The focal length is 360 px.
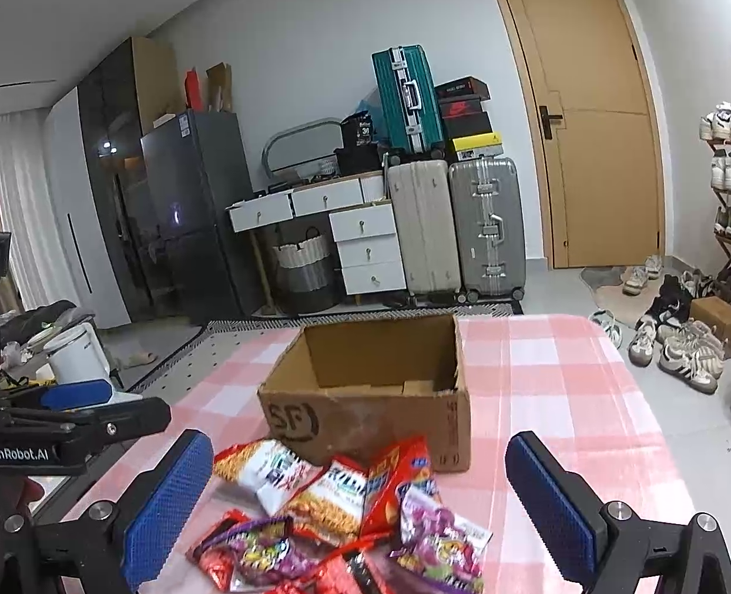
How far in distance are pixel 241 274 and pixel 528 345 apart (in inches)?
85.02

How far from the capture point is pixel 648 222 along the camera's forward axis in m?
2.074

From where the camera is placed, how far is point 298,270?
2.234 meters

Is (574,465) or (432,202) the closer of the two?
(574,465)

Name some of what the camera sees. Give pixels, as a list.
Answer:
- box [372,393]

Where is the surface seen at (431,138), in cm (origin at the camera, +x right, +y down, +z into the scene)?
(37.7, -91.4, 191.4)

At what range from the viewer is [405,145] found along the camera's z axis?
6.380 feet

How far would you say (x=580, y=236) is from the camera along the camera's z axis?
2278 mm

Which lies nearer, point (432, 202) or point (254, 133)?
point (432, 202)

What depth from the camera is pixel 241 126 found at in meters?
2.497

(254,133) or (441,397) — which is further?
(254,133)

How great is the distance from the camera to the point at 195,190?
2152 millimetres

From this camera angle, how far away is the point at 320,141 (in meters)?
2.354

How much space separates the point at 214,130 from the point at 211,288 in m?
1.135

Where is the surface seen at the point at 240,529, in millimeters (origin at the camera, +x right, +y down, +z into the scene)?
(-99, 180, 227)

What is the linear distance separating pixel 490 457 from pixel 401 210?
1809 mm

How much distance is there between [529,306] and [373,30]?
215.6 cm

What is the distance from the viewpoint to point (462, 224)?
1.957 metres
